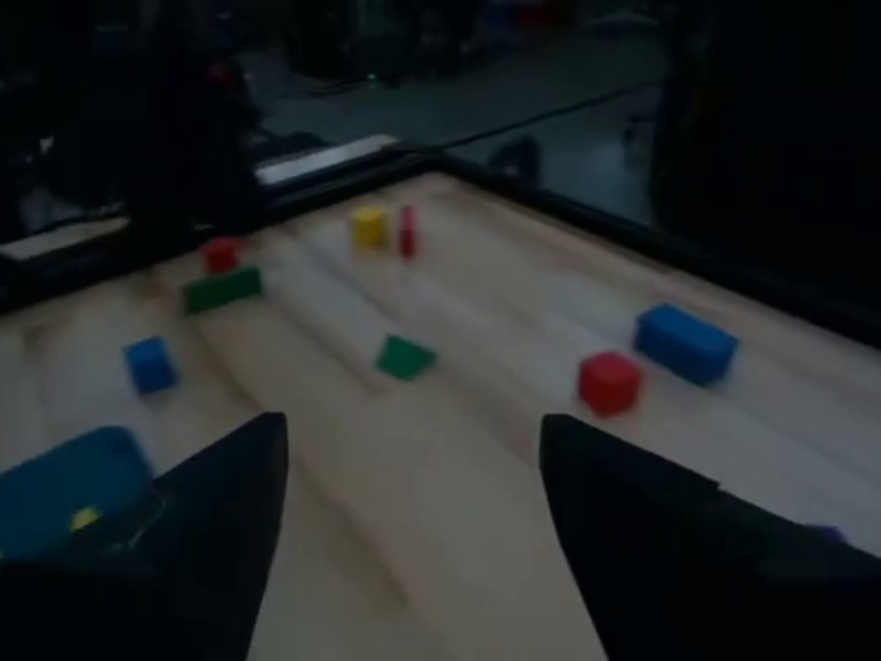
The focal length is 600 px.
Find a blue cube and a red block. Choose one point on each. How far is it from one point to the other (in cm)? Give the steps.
Blue cube: pixel (680, 340), depth ≈ 41.9 cm
Red block: pixel (606, 386), depth ≈ 38.7 cm
Gap across the image ≈ 7.2 cm
Depth gap = 41.9 - 38.7 = 3.2 cm
Straight-line distance = sqrt(gap across the image^2 + depth gap^2) = sqrt(7.2^2 + 3.2^2) = 7.9 cm
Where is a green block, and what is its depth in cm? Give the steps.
Pixel: (235, 285)
Opposite edges: (183, 300), (261, 277)
Size in the image = sqrt((261 - 183)^2 + (300 - 277)^2) = 81 px
Actual size ≈ 7.4 cm
Depth = focal length * actual size / size in the image = 600 * 7.4 / 81 = 54.8 cm
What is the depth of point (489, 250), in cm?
60.1
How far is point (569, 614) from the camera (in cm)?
29.1
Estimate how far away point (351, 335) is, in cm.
50.3
